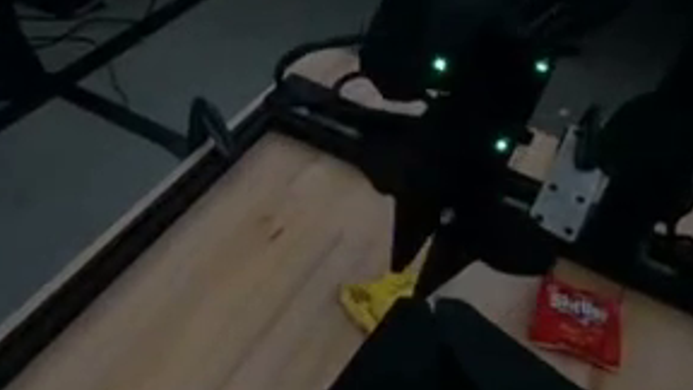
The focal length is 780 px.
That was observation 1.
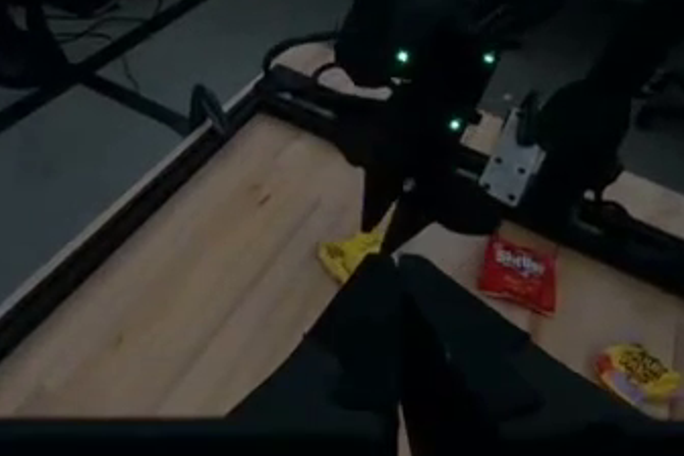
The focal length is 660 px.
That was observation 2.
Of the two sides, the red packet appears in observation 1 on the right.
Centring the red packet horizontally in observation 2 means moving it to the left.
